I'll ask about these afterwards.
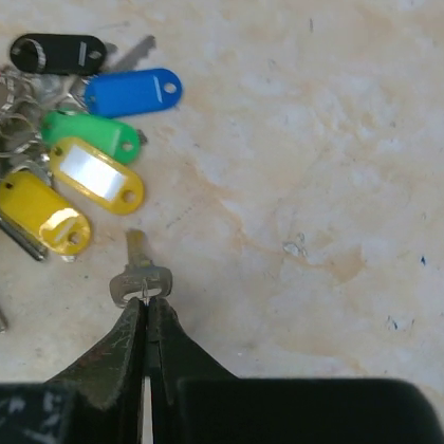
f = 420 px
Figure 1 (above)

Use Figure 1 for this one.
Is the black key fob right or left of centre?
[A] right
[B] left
B
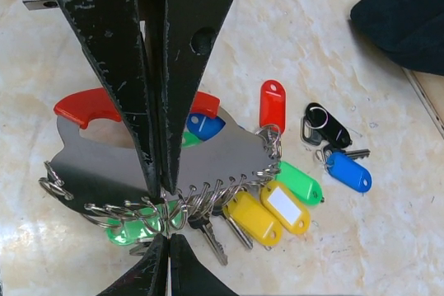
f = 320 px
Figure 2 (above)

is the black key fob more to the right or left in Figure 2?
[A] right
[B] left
A
